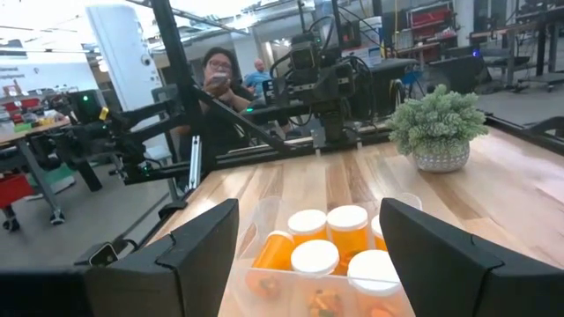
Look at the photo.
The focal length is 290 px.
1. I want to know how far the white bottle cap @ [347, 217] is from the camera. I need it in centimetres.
32.0
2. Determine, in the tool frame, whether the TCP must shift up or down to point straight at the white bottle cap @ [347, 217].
down
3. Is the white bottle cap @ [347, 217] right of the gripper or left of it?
right
